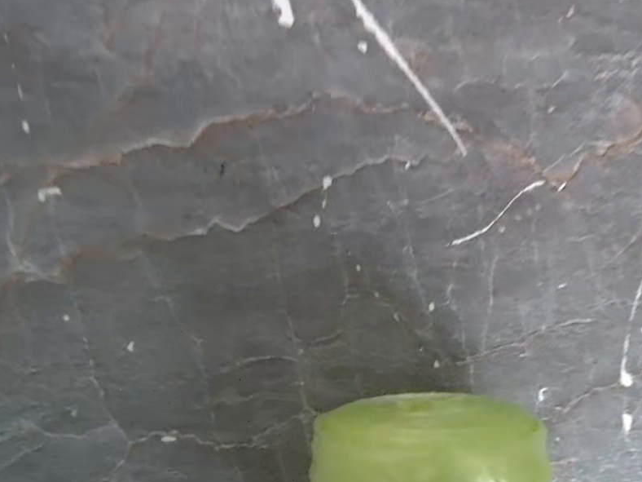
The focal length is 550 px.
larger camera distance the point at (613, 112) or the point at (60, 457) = point at (613, 112)
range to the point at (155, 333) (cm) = 14
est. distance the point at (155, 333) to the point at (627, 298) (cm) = 13
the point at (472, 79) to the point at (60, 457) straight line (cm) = 14
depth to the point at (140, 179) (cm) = 14
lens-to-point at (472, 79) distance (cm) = 15
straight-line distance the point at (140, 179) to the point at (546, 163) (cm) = 11
